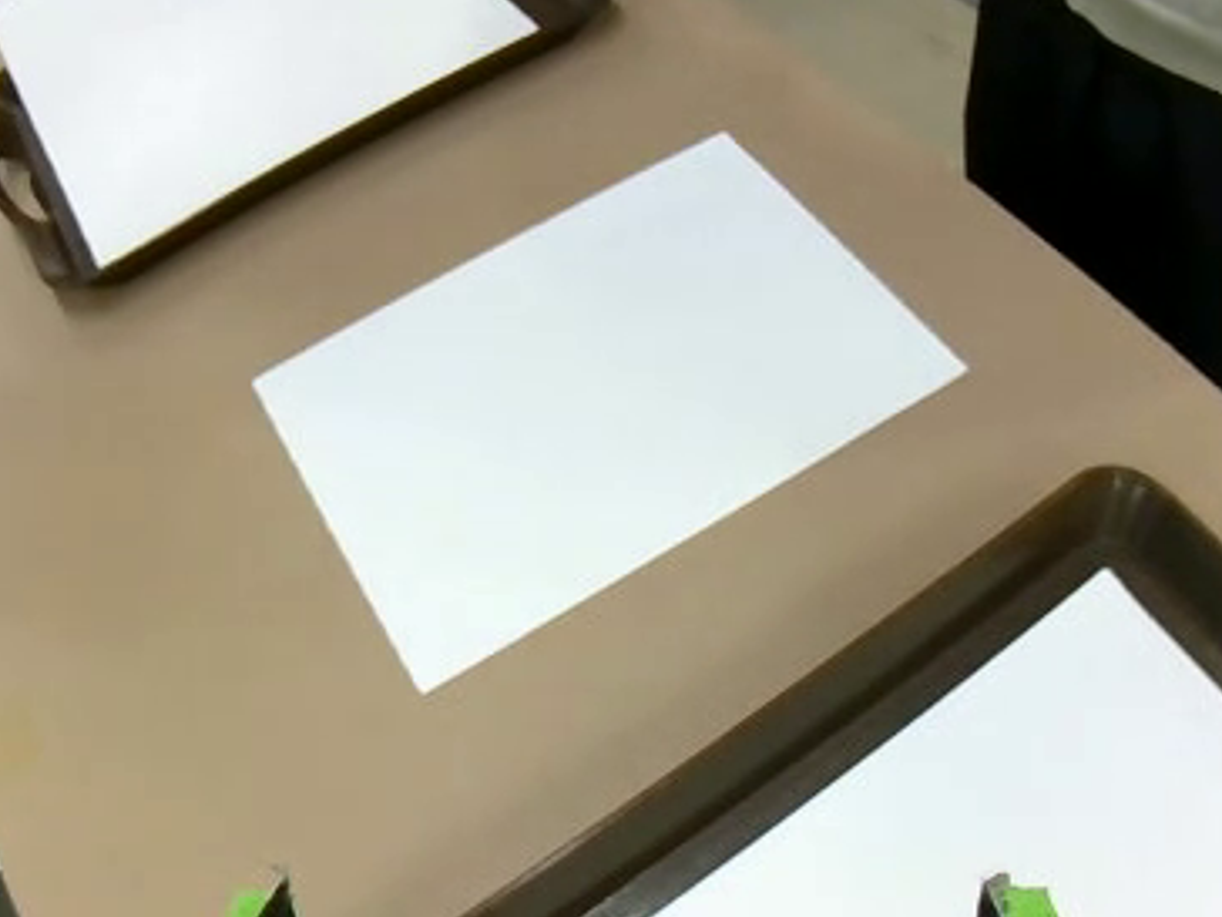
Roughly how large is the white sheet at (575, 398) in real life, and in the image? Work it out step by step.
Real span ≈ 29.1 cm
Edge pixels: (336, 539), (837, 246)
Span in pixels = √((837 − 336)² + (539 − 246)²) = 580 px
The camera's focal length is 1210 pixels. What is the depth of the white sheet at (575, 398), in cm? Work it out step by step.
Depth = focal length × real span / span in pixels = 1210 × 29.1 / 580 = 60.7 cm
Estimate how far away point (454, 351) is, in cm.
60.0
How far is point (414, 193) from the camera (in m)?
0.662
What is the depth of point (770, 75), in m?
0.678
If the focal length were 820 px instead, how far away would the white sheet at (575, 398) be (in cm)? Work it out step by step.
Depth = focal length × real span / span in pixels = 820 × 29.1 / 580 = 41.1 cm
